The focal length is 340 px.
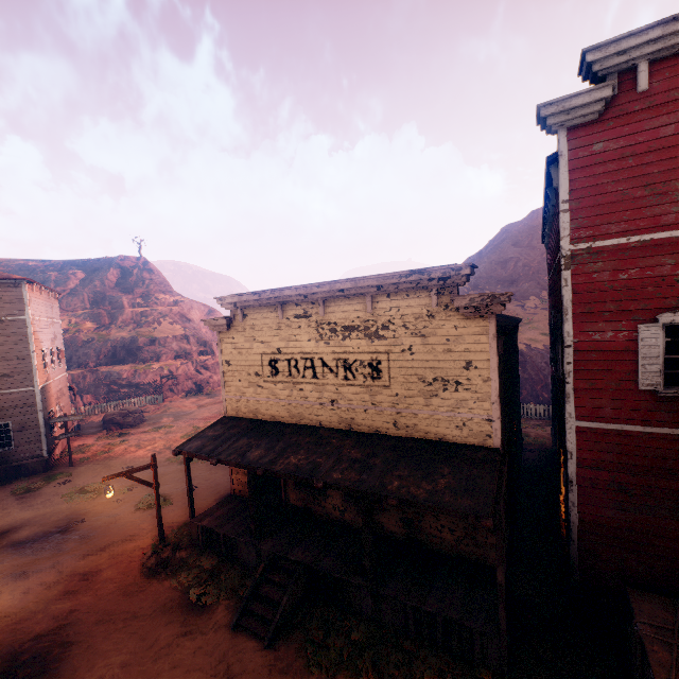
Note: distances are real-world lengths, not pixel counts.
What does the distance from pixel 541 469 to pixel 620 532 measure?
30.1 feet

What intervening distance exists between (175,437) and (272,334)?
56.5 feet

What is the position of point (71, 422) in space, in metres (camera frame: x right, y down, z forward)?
(-20.68, 6.43, 26.20)

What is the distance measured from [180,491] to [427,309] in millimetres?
14801

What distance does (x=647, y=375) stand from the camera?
708 centimetres

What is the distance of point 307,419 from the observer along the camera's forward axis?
11.6 m

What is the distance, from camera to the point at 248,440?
1127cm

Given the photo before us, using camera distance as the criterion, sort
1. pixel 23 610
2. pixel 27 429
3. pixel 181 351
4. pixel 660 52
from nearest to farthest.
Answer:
pixel 660 52 < pixel 23 610 < pixel 27 429 < pixel 181 351

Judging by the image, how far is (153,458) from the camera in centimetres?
1222

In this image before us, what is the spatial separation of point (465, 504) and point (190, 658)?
750cm

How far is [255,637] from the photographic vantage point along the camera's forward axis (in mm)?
8531

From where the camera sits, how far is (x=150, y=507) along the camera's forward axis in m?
15.1

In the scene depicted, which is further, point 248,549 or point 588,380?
point 248,549

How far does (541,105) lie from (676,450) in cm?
778

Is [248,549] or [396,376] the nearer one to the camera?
[396,376]

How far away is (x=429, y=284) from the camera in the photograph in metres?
8.93

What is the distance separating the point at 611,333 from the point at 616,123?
4.35 meters

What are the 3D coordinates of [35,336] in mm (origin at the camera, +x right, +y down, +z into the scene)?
(-17626, -154, 19688)

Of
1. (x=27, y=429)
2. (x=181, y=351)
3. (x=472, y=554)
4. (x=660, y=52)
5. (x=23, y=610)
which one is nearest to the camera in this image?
(x=660, y=52)

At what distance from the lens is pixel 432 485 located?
7.75 meters

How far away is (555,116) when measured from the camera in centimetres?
736

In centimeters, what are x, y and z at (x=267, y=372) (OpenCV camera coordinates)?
(-260, 121, 1231)

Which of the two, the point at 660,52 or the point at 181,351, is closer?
the point at 660,52
